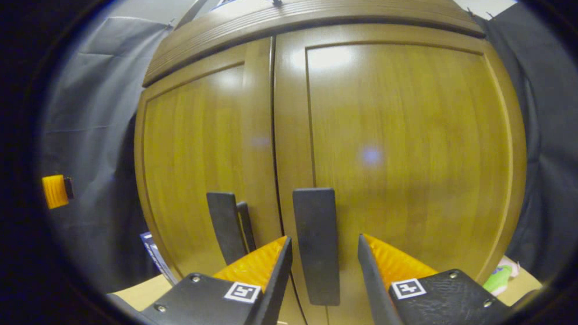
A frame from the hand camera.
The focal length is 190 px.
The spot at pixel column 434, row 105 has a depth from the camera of 12.0 cm.
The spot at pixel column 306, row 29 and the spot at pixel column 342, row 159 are 16.9 cm apart.
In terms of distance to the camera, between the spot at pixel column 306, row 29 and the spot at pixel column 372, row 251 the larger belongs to the spot at pixel column 306, row 29.
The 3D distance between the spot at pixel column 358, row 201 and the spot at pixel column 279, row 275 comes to 9.3 cm.
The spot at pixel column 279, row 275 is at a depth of 9.1 cm.
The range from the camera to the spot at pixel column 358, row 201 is 14.5 cm.
